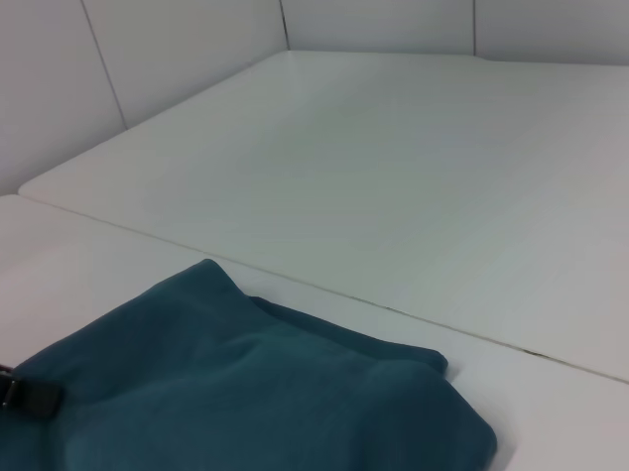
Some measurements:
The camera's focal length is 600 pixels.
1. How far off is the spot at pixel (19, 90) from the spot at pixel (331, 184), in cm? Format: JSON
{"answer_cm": 45.3}
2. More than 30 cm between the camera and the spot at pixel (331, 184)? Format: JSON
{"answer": true}
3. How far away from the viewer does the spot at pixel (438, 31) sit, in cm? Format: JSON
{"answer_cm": 95.6}
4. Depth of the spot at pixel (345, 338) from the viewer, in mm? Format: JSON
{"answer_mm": 435}
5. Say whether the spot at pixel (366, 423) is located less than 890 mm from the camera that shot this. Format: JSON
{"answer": true}
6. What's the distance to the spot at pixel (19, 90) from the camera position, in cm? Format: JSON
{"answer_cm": 80.3}
